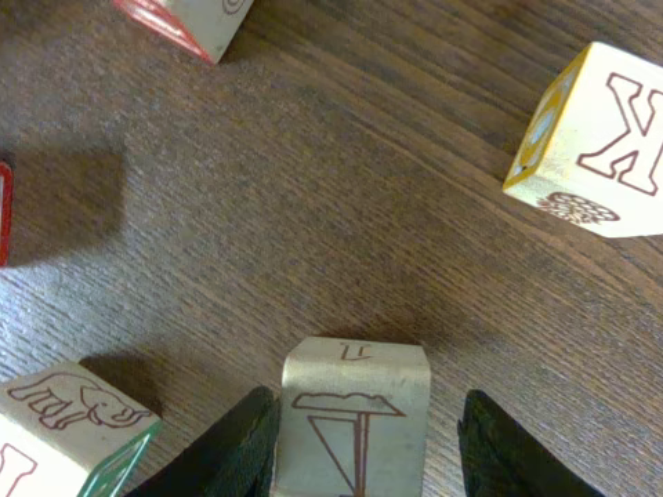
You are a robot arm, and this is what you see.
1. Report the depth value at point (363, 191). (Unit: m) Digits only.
0.125
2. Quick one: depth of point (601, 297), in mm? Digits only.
116
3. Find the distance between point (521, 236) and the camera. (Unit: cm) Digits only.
12.0
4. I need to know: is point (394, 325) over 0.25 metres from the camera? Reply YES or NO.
NO.
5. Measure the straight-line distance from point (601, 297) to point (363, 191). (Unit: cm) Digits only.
7.1
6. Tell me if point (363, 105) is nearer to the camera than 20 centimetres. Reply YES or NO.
YES.
